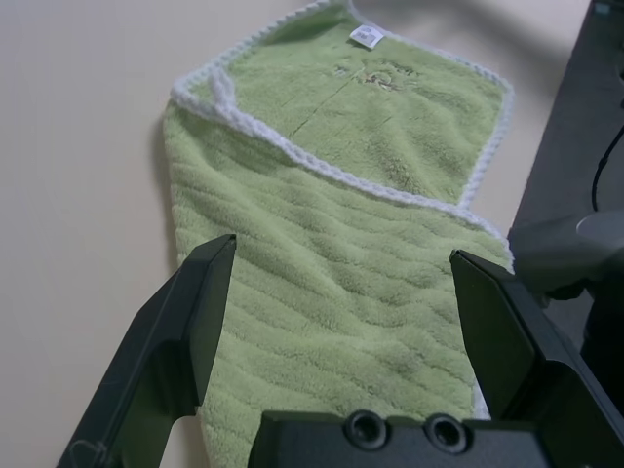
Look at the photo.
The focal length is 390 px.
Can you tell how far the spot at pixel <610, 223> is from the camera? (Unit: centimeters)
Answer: 44.4 cm.
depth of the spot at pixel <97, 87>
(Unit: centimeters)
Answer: 29.5 cm.
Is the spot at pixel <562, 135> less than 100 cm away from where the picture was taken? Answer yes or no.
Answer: No.
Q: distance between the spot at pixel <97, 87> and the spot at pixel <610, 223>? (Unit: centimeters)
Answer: 54.3 cm.
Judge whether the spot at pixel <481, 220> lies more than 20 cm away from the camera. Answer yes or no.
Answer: Yes.
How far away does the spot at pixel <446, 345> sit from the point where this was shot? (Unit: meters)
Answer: 0.197 m.
